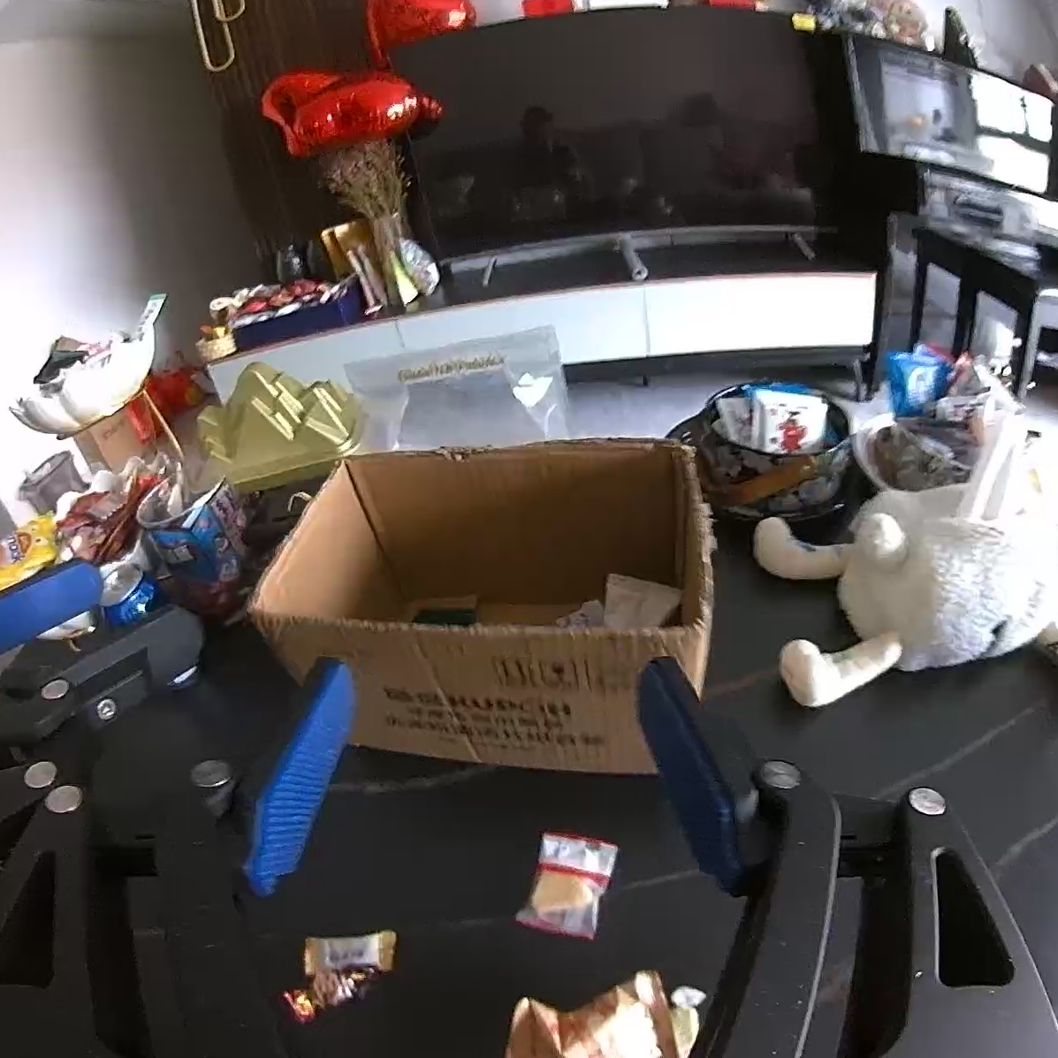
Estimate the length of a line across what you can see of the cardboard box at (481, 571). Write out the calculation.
True size ≈ 19.7 cm
Endpoints: (476, 760), (485, 450)
Size in the image = √((485 − 476)² + (760 − 450)²) = 310 px
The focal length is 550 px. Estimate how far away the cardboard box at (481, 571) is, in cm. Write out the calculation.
Depth = focal length × true size ÷ size in the image = 550 × 19.7 ÷ 310 = 35.0 cm
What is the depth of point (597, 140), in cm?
123.8
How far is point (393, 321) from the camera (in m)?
1.35
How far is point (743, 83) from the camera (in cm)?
104.2
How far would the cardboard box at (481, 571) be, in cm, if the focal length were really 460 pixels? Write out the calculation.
Depth = focal length × true size ÷ size in the image = 460 × 19.7 ÷ 310 = 29.2 cm
